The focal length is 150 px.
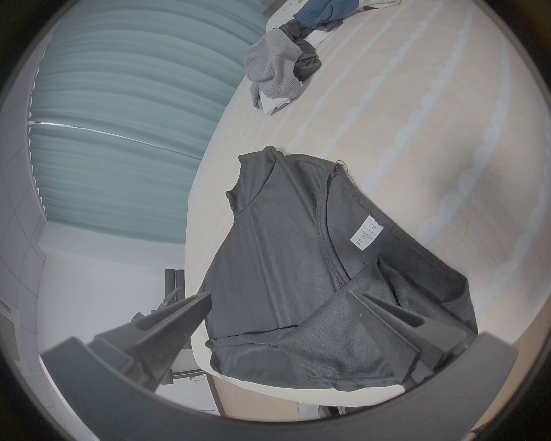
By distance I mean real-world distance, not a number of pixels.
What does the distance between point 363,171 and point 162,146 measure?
1724 millimetres

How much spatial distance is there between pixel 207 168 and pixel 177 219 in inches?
59.96

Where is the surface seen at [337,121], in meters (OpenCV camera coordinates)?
(0.090, -0.142, 0.178)

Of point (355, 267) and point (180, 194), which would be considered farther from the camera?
point (180, 194)

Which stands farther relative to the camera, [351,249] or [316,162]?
[316,162]

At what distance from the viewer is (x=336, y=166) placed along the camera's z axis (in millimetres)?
166

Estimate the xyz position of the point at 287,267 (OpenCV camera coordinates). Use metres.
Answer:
(0.017, 0.068, 0.210)

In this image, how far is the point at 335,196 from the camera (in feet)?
0.557

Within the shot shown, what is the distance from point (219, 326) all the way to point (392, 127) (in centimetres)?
55.2

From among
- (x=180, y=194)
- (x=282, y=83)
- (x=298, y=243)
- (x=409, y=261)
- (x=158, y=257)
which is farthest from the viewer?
(x=158, y=257)

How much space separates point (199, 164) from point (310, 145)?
5.320ft

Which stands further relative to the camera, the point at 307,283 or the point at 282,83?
the point at 282,83

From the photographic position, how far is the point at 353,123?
15.9 cm

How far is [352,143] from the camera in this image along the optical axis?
0.160 metres

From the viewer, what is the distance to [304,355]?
14.2cm

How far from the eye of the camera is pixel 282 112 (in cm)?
29.2

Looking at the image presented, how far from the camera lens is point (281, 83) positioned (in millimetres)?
224

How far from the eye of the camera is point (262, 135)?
0.340m

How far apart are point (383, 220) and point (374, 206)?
0.016 meters

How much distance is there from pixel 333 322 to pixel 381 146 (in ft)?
0.643

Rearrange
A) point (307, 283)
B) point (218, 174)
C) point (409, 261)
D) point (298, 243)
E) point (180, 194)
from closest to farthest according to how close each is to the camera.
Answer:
point (409, 261) → point (307, 283) → point (298, 243) → point (218, 174) → point (180, 194)

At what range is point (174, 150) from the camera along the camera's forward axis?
1.247 meters

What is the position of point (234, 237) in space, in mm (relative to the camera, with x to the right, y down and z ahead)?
(-98, 41, 352)
